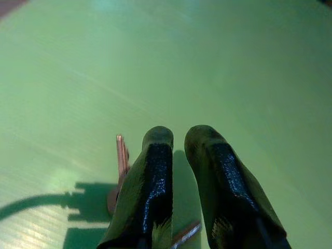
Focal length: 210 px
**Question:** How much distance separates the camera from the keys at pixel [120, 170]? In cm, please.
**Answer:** Close to 12.6 centimeters.

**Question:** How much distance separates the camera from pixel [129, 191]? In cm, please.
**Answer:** Close to 6.2 centimeters.

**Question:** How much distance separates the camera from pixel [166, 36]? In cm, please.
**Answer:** Close to 20.3 centimeters.

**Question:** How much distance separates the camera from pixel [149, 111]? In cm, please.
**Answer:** Close to 15.5 centimeters.

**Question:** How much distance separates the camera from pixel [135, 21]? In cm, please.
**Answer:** Close to 19.9 centimeters.

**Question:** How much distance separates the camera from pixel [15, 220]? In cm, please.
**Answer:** Close to 10.0 centimeters.

